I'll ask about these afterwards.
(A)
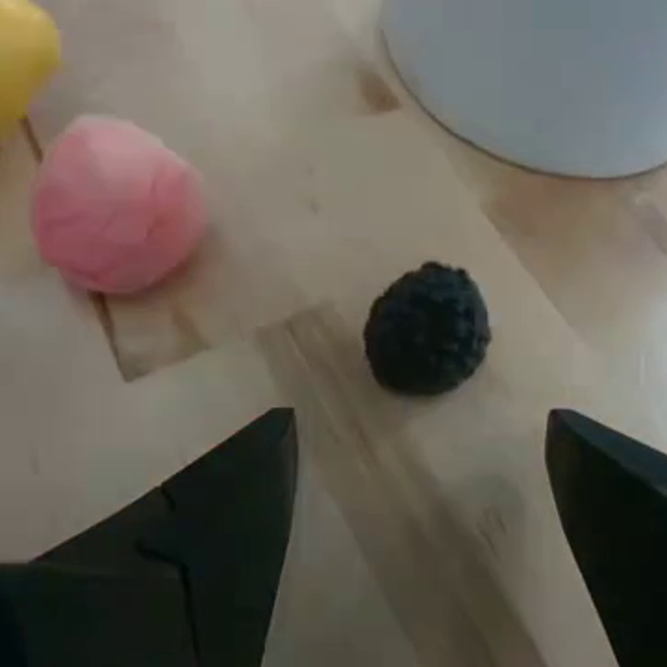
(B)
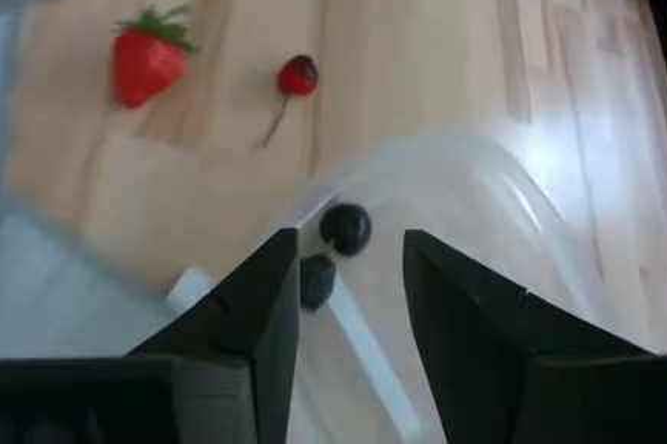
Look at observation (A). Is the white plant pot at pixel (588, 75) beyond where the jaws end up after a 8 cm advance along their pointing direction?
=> No.
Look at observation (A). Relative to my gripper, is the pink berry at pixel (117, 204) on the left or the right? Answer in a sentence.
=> To bring the tool in line with the pink berry at pixel (117, 204), nudge it left.
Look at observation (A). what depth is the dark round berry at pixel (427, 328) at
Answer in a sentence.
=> The dark round berry at pixel (427, 328) sits 10.8 cm from the camera.
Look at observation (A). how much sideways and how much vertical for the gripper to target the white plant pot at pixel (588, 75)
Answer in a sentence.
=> The lateral and vertical move bringing the gripper in line with the white plant pot at pixel (588, 75) is 3.4 cm right and 6.2 cm up.
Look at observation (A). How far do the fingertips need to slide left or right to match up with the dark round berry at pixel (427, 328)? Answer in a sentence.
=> Measured sideways from the fingers, the position of the dark round berry at pixel (427, 328) is 0.2 cm left.
